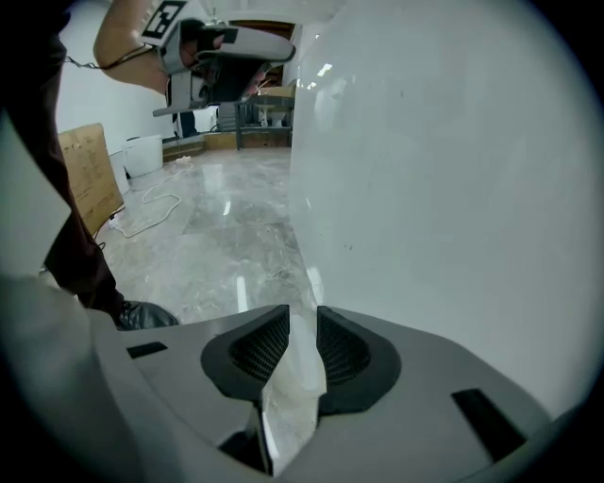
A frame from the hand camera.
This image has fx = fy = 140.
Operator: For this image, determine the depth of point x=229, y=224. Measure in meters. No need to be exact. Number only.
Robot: 0.55
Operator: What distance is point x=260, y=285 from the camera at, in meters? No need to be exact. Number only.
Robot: 0.37
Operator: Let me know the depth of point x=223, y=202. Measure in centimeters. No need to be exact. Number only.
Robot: 69
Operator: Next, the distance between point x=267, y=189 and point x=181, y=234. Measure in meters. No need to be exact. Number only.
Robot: 0.54
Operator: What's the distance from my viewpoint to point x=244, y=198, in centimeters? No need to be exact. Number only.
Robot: 74
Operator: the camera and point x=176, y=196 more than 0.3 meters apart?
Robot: yes
